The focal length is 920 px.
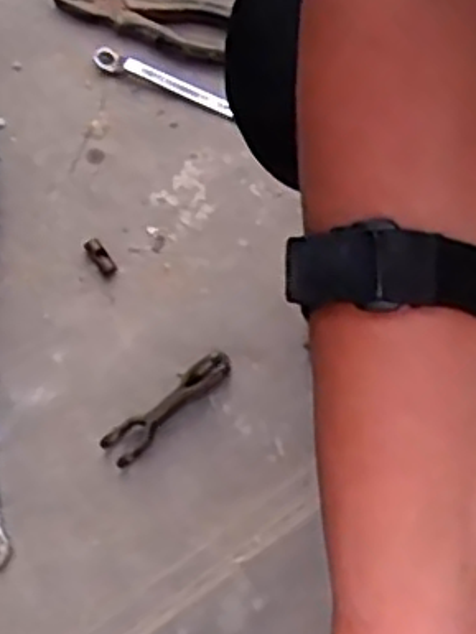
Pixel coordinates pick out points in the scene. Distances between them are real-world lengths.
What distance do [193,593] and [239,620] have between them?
30 millimetres

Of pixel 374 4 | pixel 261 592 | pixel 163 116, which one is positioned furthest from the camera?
pixel 163 116

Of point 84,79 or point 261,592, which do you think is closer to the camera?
point 261,592

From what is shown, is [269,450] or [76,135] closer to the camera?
[269,450]

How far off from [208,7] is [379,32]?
40.3 cm

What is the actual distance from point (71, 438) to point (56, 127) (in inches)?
8.59

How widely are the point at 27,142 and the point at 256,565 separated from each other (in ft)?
1.033

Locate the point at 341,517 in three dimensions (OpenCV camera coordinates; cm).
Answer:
(3.1, 6.0, 28.7)

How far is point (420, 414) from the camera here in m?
0.281

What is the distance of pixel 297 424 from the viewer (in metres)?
0.561

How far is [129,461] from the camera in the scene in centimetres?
55.8

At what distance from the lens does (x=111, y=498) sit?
558mm

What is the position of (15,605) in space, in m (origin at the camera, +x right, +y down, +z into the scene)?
(-0.126, 0.161, 0.544)

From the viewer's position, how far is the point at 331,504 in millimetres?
291

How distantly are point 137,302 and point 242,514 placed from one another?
0.484 feet

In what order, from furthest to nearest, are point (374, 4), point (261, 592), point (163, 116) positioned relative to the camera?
point (163, 116) → point (261, 592) → point (374, 4)

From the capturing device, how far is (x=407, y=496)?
278mm

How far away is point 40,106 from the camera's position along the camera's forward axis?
0.637 m

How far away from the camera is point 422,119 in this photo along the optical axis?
273mm

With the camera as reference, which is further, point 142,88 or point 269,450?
point 142,88

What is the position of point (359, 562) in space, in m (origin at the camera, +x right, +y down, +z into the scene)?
(0.036, 0.071, 0.281)

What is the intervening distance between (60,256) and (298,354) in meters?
0.167

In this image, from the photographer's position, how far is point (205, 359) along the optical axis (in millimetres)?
566
